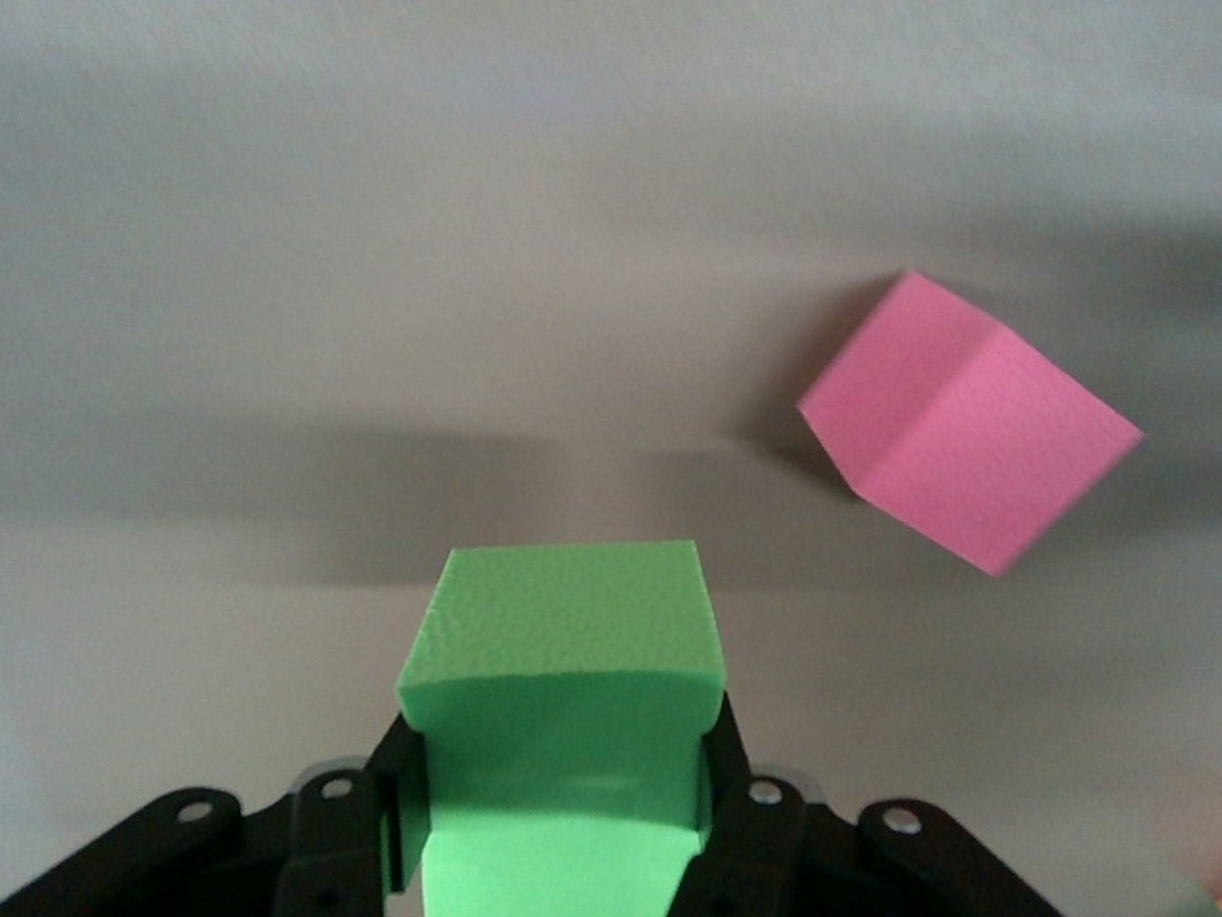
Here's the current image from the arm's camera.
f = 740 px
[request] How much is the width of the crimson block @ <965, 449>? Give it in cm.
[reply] 5.9
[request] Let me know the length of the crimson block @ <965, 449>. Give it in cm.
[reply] 8.3
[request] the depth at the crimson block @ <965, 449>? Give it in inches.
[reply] 8.1
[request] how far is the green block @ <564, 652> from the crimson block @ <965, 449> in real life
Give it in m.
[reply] 0.133
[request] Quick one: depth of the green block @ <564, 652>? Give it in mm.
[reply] 137
